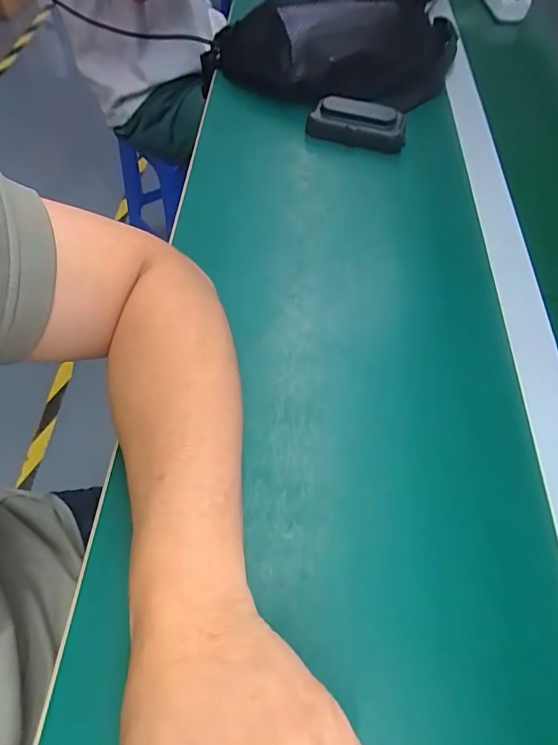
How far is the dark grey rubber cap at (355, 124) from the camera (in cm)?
49.0
